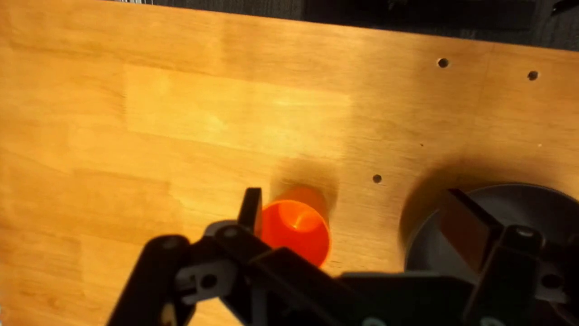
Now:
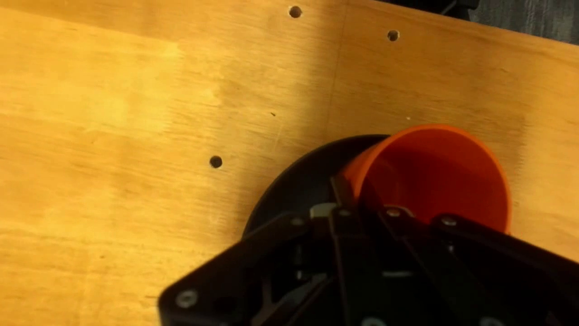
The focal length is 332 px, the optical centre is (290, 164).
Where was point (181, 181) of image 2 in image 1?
[353, 192]
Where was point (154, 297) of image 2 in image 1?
[336, 261]
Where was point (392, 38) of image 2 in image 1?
[532, 78]
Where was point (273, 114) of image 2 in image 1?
[421, 145]
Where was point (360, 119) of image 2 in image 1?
[495, 147]
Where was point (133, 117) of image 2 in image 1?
[320, 149]
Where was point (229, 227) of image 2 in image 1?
[386, 222]
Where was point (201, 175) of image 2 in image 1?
[366, 188]
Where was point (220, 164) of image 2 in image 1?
[380, 180]
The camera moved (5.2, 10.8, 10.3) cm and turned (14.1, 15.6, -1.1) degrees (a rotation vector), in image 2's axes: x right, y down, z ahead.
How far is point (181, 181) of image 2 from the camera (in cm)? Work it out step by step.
In image 1: (353, 192)
Lens distortion: small
Corrected for the turn = (353, 192) rotated by (-14.1, -15.6, 1.1) degrees = (261, 278)
Disparity in y = 278 - 181 = 97 px
Pixels from centre = 278 - 164 = 114 px
Depth = (focal length * move down - pixels from centre * move ahead) / disparity = (332 * 10.8 - 114 * 10.3) / 97 = (3585.6 - 1174.2) / 97 = 2411.4 / 97 = 24.9 cm
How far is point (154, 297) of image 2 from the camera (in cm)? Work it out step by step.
In image 1: (336, 261)
Lens distortion: small
Corrected for the turn = (336, 261) rotated by (-14.1, -15.6, 1.1) degrees = (242, 359)
Disparity in x = 242 - 154 = 88 px
Pixels from centre = 242 - 290 = -48 px
Depth = (focal length * move right - pixels from centre * move ahead) / disparity = (332 * 5.2 - (-48) * 10.3) / 88 = (1726.4 - (-494.4)) / 88 = 2220.8 / 88 = 25.2 cm
